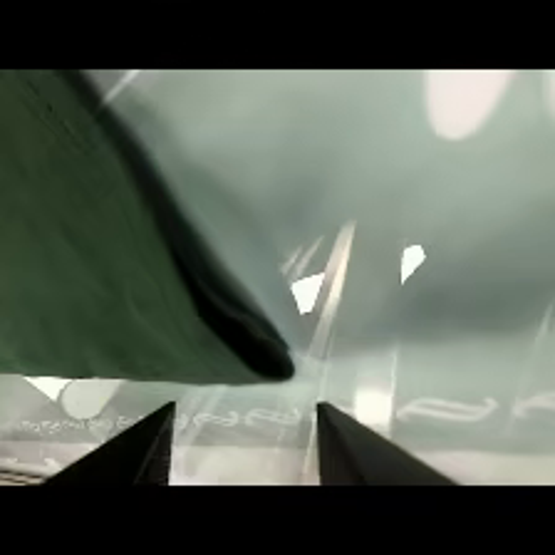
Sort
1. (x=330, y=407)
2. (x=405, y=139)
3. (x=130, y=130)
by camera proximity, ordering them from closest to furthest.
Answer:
(x=405, y=139)
(x=130, y=130)
(x=330, y=407)

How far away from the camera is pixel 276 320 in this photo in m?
0.182

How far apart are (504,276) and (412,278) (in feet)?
0.070

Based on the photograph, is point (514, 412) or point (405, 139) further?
point (514, 412)

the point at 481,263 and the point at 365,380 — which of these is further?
the point at 365,380

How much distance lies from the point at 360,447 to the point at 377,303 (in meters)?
0.039

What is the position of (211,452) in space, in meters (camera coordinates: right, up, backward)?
(-0.014, -0.072, -0.285)

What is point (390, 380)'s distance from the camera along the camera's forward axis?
0.581 ft

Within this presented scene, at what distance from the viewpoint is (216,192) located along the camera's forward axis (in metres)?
0.154

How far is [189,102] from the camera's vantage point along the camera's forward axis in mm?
138

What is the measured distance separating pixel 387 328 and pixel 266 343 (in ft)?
0.154

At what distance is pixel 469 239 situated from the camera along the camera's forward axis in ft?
0.421

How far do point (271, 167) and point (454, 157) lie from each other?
0.043m

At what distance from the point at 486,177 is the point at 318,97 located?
3.9 cm

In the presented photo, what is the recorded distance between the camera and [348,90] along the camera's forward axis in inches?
4.63

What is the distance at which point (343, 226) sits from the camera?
5.59 inches

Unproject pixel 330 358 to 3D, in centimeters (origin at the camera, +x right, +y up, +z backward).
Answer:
(2.9, -1.6, -18.3)

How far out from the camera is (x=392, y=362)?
0.560 feet

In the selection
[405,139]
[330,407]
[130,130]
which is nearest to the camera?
[405,139]

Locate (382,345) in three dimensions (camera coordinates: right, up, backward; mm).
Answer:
(42, -11, -167)

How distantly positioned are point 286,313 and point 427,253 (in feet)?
0.174

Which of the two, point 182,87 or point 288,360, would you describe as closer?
point 182,87

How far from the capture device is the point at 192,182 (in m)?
0.155
